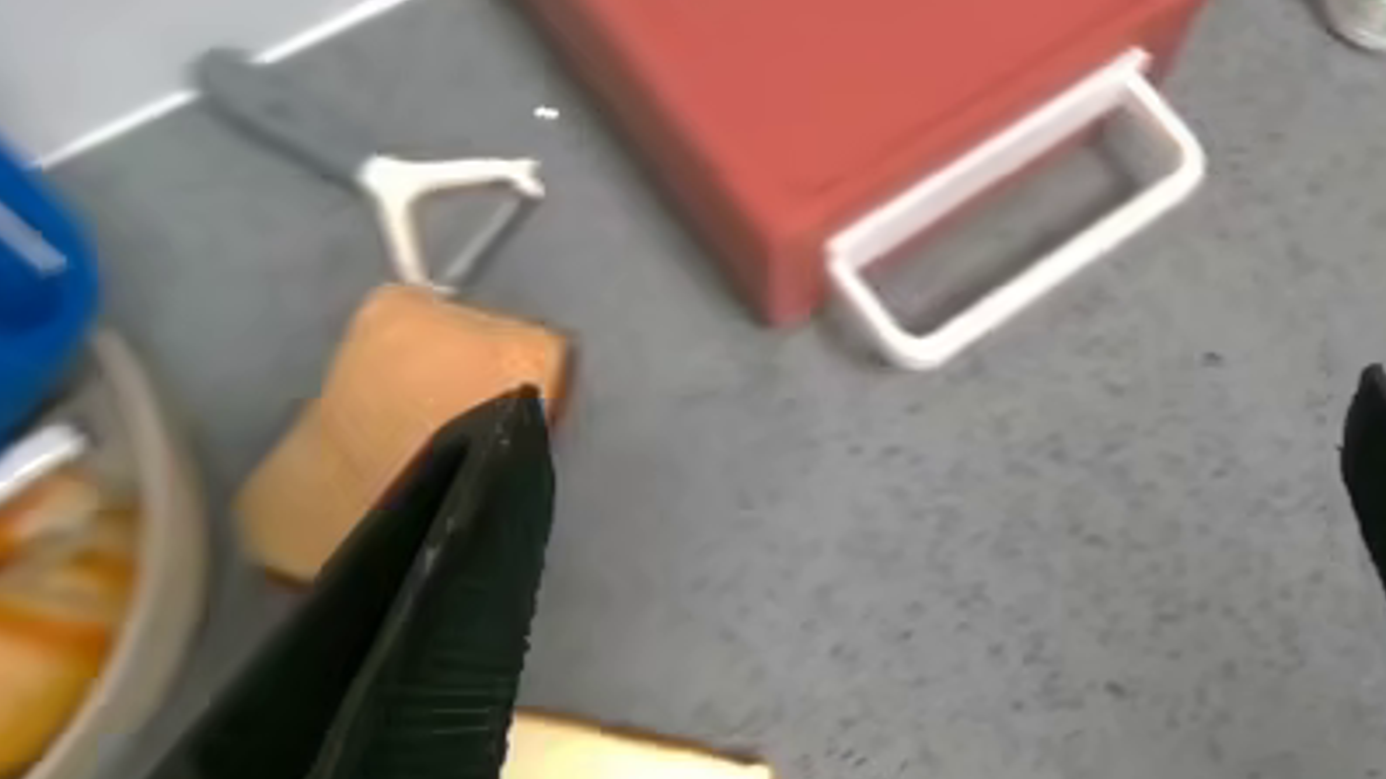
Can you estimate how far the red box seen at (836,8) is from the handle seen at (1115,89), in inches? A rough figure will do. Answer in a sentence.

A string stretched from the handle seen at (1115,89) to the red box seen at (836,8) would measure 4 in.

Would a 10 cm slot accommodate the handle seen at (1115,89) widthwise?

yes

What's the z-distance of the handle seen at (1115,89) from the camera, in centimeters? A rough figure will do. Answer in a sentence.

The handle seen at (1115,89) sits 44 cm from the camera.

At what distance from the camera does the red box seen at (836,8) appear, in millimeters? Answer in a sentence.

The distance between the lens and the red box seen at (836,8) is 410 mm.

